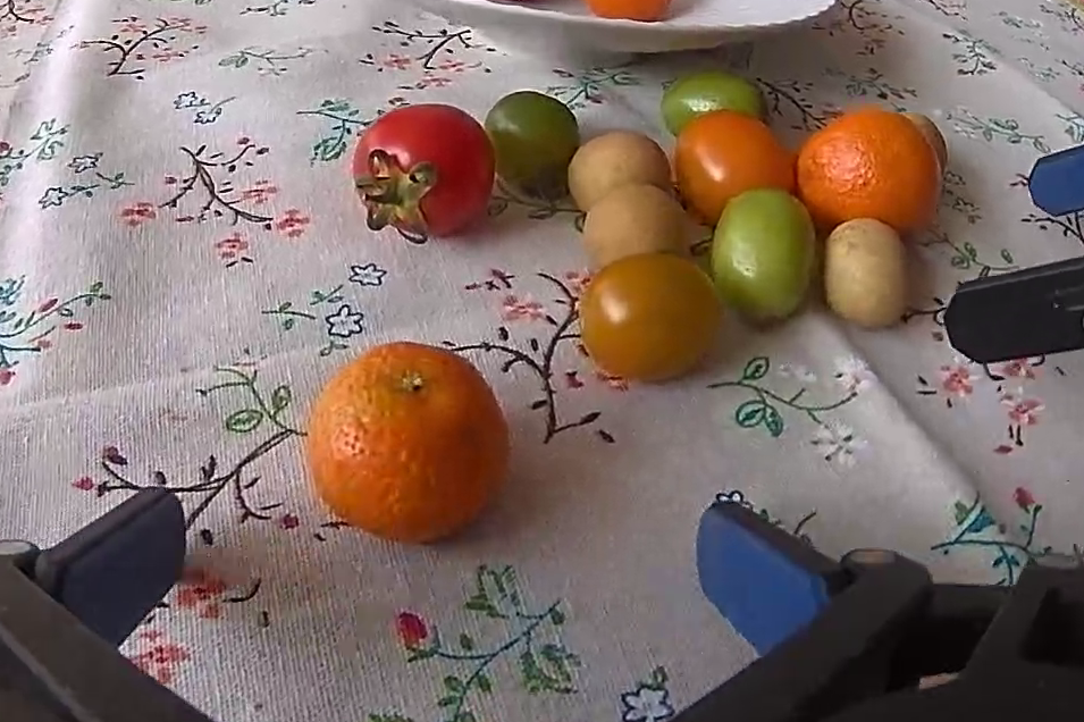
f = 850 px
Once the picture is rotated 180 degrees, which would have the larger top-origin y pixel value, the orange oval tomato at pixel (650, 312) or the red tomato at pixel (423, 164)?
the red tomato

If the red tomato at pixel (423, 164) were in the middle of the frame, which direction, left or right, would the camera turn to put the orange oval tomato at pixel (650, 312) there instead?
right

